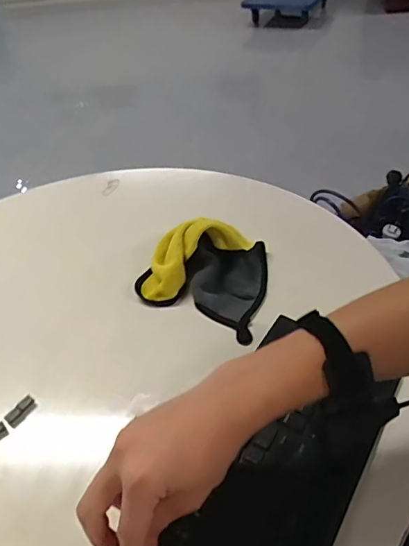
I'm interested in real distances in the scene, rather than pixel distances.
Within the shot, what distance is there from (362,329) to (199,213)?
496 millimetres

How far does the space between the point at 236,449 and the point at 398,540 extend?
164 mm

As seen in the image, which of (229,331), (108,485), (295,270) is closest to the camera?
(108,485)

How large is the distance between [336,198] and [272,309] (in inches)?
11.59

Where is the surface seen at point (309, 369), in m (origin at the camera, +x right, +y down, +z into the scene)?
(0.080, 0.074, 0.368)

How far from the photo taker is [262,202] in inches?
30.34

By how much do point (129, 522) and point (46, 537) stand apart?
0.134m

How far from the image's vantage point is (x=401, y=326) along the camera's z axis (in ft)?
1.233

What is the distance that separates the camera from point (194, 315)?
60.7cm

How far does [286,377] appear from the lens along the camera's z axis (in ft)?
1.230

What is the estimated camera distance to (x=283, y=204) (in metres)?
0.759

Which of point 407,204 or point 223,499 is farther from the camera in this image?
point 407,204

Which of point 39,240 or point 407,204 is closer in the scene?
point 39,240

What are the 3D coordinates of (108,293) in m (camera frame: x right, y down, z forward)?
(-0.125, 0.027, 0.628)

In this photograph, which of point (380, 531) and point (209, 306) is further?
point (209, 306)

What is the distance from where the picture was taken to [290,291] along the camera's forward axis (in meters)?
0.857

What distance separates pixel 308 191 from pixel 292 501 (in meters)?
1.744

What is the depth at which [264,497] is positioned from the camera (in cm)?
41.5

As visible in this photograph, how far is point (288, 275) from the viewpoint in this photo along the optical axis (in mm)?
837

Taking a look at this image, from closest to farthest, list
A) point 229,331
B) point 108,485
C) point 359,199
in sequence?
point 108,485
point 229,331
point 359,199

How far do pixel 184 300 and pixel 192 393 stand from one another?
0.764ft

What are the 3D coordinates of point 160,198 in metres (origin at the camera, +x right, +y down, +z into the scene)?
(-0.079, -0.134, 0.867)

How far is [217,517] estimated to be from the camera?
40.8cm
